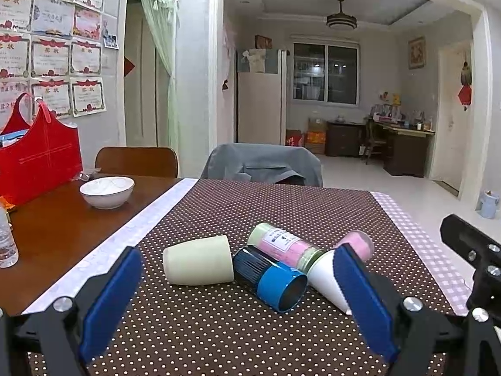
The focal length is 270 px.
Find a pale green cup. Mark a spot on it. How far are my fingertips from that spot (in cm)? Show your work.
Where the fingertips would meet: at (235, 246), depth ≈ 13.1 cm
Pale green cup: at (199, 261), depth ≈ 38.9 cm
Forward = object depth − fingertip depth = 38.9 − 13.1 = 25.8 cm
Right of the fingertips ≈ -5.4 cm
Down from the fingertips ≈ 9.2 cm
Total distance = √(forward² + right² + down²) = √(25.8² + (-5.4)² + 9.2²) = 27.9 cm
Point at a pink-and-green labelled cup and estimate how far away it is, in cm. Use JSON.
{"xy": [284, 242], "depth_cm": 42.9}
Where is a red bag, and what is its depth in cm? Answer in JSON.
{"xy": [35, 151], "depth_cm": 73.6}
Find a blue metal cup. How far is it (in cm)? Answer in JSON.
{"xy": [273, 284], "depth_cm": 34.2}
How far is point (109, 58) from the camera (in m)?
1.388
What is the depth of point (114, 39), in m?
1.395
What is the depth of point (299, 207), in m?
0.727
